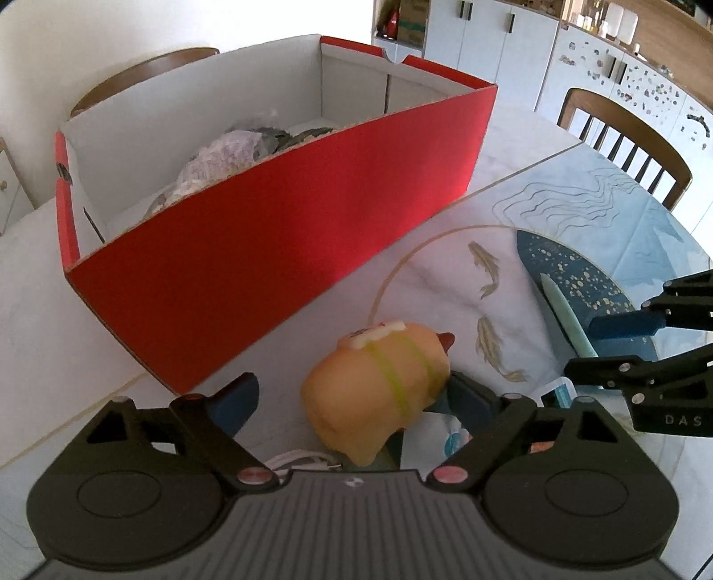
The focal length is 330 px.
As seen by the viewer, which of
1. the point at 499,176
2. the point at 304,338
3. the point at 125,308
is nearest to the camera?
the point at 125,308

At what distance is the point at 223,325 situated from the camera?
154 mm

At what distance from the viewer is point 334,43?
0.270 meters

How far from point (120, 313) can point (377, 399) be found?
10.4cm

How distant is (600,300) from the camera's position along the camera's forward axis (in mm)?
219

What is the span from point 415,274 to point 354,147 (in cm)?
10.9

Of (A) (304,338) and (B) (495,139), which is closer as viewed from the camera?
(A) (304,338)

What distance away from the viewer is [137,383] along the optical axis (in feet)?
0.543

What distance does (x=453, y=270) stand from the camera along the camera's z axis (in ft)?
0.745

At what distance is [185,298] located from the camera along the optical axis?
0.123m

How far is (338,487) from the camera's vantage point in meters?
0.057

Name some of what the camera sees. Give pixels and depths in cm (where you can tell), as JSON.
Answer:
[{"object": "white cable", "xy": [309, 466]}, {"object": "yellow pig toy", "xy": [379, 384], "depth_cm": 12.8}, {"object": "teal stick", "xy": [566, 312], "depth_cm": 20.0}, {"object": "red box", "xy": [268, 250], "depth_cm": 14.3}]

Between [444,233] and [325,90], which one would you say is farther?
[325,90]

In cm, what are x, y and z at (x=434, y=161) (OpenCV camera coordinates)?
(5.2, -8.7, 19.7)

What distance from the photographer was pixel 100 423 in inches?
2.63

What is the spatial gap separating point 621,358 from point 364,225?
16.7 cm

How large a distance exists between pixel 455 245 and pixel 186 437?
220 millimetres

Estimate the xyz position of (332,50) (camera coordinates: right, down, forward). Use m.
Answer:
(-0.021, -0.256, 0.277)
